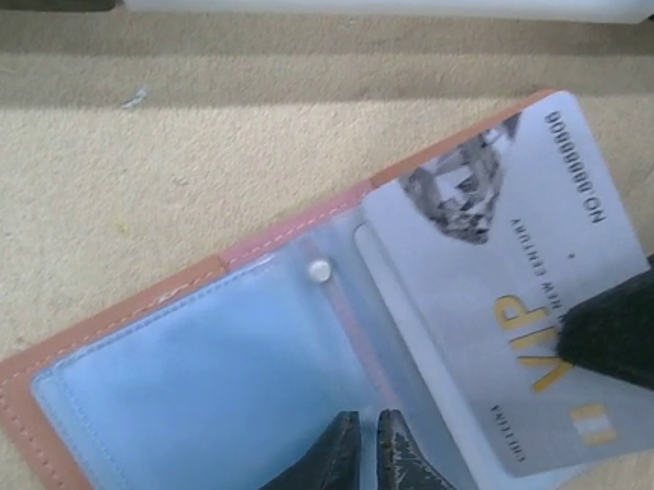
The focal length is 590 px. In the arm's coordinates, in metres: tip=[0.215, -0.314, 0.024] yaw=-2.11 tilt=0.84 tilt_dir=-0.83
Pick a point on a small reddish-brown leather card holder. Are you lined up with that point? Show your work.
Small reddish-brown leather card holder: pixel (181, 396)
Spot straight below the gripper: (358, 417)
Error right in the picture ≈ -0.044 m
Error up in the picture ≈ 0.007 m
Picture right, in the arm's axes = (cos(yaw), sin(yaw)) = (cos(-2.11), sin(-2.11)) = (-0.513, -0.858)
Picture up, in the arm's axes = (-sin(yaw), cos(yaw)) = (0.858, -0.513)
Move = error right · picture right + error up · picture up = -0.044 · (-0.513, -0.858) + 0.007 · (0.858, -0.513) = (0.029, 0.034) m
Goal = tip + move = (0.215, -0.314) + (0.029, 0.034) = (0.244, -0.280) m
Length of the move = √(0.029² + 0.034²) = 0.045 m
Lined up (within 0.02 m)? 0.045 ≥ 0.02, so no
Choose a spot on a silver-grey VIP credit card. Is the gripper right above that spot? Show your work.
Silver-grey VIP credit card: pixel (515, 275)
Spot straight below the gripper: (358, 417)
Error right in the picture ≈ 0.029 m
Error up in the picture ≈ 0.037 m
Picture right, in the arm's axes = (cos(yaw), sin(yaw)) = (cos(-2.11), sin(-2.11)) = (-0.513, -0.858)
Picture up, in the arm's axes = (-sin(yaw), cos(yaw)) = (0.858, -0.513)
Move = error right · picture right + error up · picture up = 0.029 · (-0.513, -0.858) + 0.037 · (0.858, -0.513) = (0.017, -0.044) m
Goal = tip + move = (0.215, -0.314) + (0.017, -0.044) = (0.232, -0.358) m
Length of the move = √(0.017² + (-0.044)²) = 0.047 m
Lined up (within 0.02 m)? 0.047 ≥ 0.02, so no
